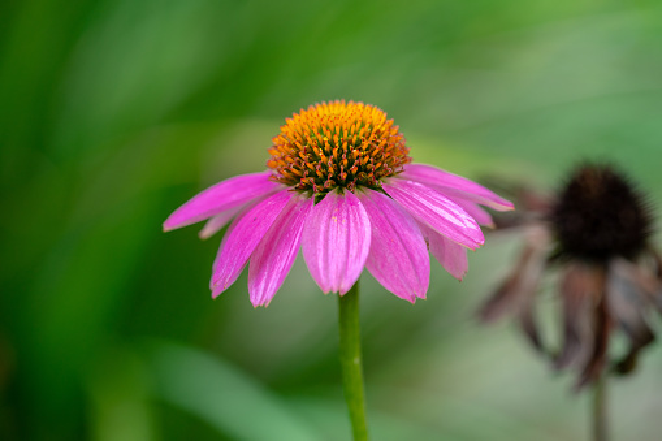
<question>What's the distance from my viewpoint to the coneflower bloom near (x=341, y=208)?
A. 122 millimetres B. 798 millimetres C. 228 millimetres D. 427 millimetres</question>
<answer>C</answer>
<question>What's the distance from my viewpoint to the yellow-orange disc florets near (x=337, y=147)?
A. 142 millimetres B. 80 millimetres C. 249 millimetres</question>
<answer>C</answer>
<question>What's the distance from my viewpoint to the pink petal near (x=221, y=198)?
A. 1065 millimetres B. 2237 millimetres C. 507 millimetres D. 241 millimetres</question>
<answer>D</answer>
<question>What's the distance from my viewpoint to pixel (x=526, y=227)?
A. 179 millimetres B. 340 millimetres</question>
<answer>B</answer>
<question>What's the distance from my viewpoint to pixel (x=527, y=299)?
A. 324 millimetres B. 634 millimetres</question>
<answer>A</answer>
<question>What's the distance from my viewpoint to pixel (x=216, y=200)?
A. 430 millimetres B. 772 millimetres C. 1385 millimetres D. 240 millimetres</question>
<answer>D</answer>
